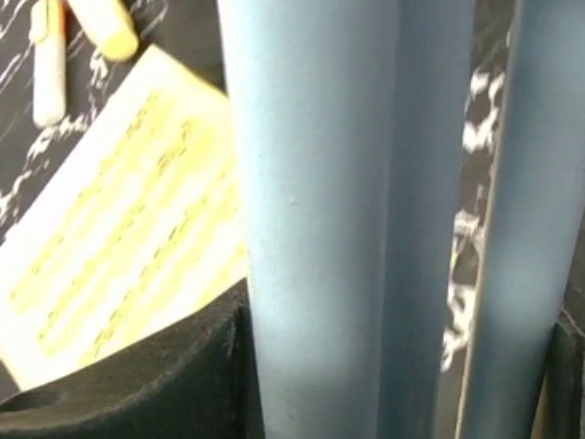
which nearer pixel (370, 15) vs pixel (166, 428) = pixel (370, 15)
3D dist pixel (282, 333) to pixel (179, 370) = 0.013 metres
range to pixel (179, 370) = 0.091 metres
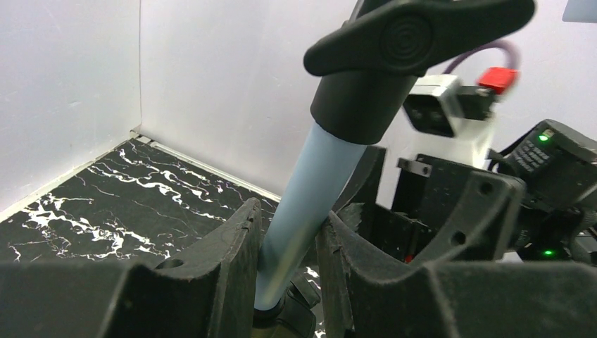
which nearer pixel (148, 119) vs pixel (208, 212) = pixel (208, 212)
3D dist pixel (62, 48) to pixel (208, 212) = 0.344 metres
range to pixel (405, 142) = 0.577 metres
